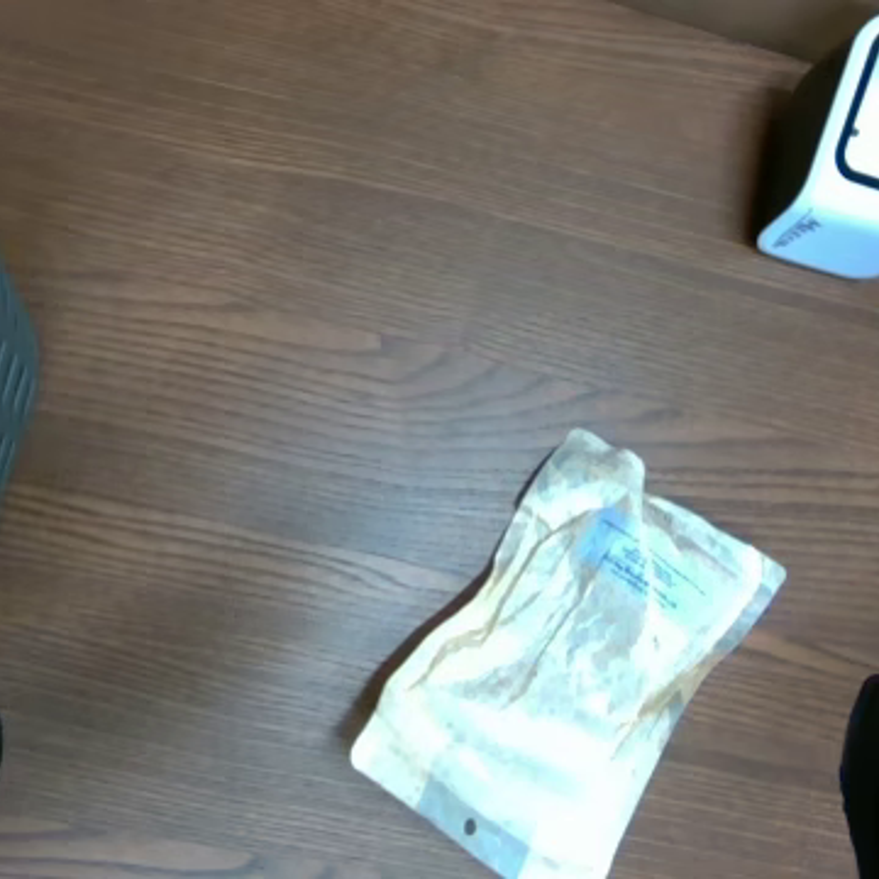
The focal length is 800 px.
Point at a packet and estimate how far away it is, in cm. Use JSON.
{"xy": [531, 709], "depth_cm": 41.4}
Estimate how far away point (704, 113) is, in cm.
50.7
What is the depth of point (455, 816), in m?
0.403
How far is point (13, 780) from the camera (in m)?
0.398
